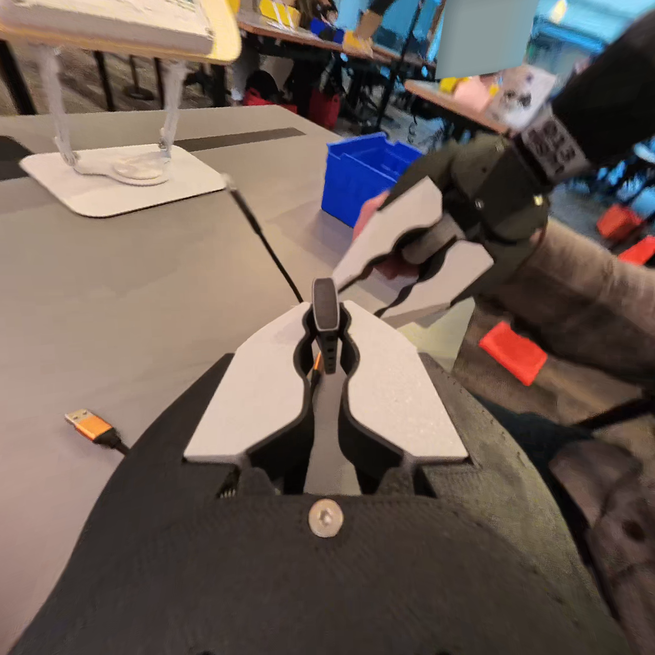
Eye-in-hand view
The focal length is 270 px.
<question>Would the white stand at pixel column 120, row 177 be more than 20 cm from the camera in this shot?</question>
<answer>yes</answer>
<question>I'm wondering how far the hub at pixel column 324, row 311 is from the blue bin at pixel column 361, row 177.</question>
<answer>39.0 cm</answer>
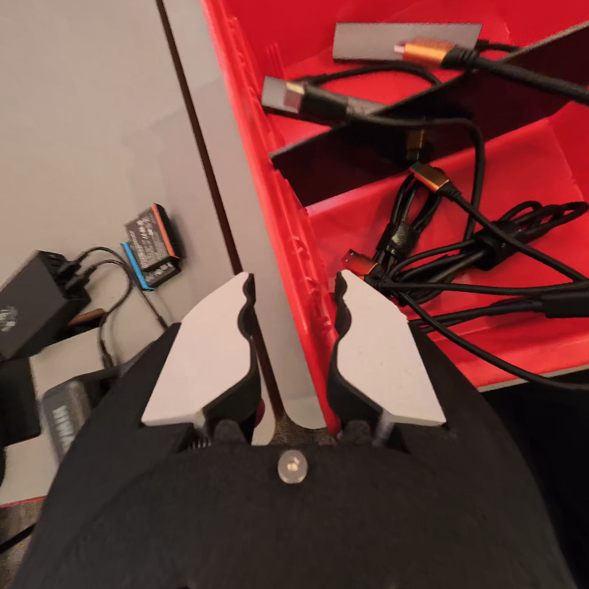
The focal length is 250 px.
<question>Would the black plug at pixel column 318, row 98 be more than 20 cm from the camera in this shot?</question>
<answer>no</answer>
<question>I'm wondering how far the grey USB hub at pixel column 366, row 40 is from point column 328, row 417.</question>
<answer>27.2 cm</answer>
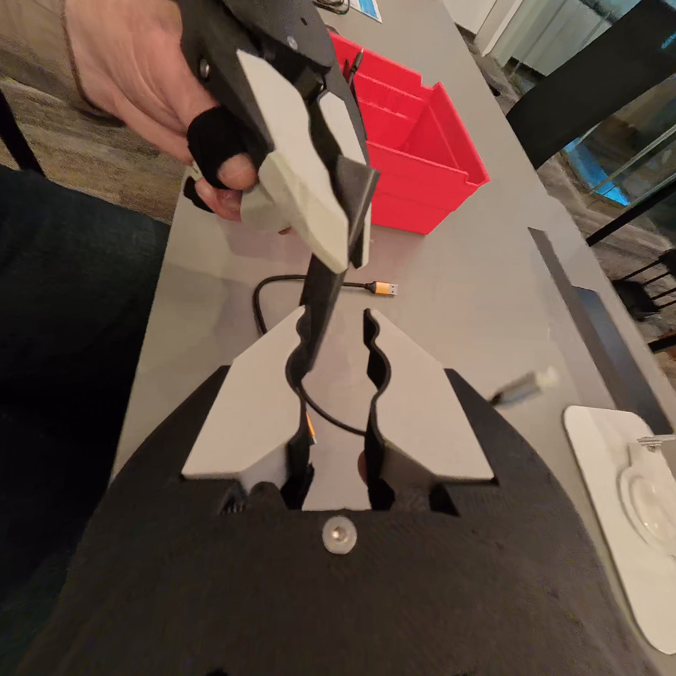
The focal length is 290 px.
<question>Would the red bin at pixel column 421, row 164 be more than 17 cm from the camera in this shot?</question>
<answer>yes</answer>
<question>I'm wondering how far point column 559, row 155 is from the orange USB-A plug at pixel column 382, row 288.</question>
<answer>419.4 cm</answer>
